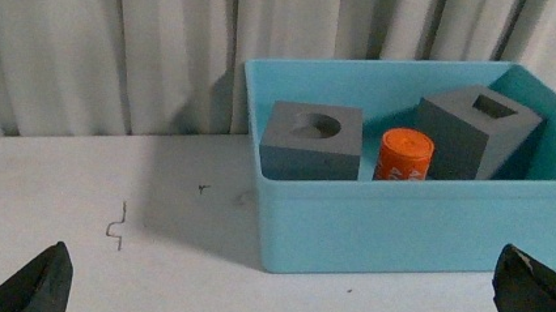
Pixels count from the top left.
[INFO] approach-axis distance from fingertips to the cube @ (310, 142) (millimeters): 316
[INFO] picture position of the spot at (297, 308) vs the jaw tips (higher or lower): lower
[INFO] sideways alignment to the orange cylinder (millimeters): 151 right
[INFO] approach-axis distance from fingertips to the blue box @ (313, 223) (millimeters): 244
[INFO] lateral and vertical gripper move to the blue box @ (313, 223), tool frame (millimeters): 61 right, then 191 down
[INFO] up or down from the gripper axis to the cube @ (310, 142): down
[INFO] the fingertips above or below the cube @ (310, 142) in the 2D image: below
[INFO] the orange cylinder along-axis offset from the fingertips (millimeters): 315
